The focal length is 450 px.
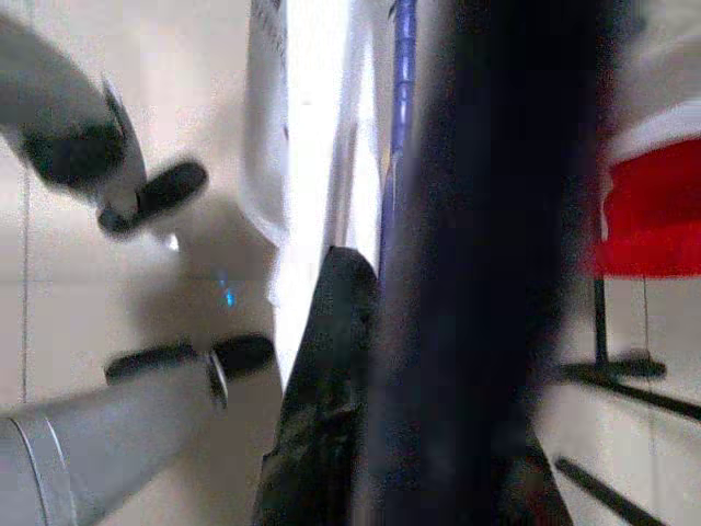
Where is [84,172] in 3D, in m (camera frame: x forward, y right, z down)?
(0.402, -0.236, -0.081)

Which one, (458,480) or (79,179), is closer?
(458,480)

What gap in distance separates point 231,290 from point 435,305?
68.1 cm

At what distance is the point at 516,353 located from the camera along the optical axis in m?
0.08

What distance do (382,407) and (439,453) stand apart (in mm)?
11

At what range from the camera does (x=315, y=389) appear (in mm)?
67

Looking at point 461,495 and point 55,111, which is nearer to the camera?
point 461,495

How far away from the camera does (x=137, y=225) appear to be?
70.7cm

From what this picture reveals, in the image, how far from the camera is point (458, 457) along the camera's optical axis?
6.5 centimetres

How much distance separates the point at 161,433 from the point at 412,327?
0.957 ft

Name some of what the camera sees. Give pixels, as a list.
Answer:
- purple hanger [403,109]

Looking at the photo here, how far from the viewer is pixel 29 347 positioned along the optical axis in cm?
71.0

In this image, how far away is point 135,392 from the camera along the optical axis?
313mm

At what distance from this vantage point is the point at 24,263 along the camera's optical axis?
0.71 metres

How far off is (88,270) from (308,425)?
0.78m

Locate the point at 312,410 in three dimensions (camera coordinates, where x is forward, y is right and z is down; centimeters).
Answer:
(6.5, -0.5, 2.2)

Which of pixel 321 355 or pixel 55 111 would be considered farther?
pixel 55 111

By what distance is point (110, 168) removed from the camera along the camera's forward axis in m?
0.42
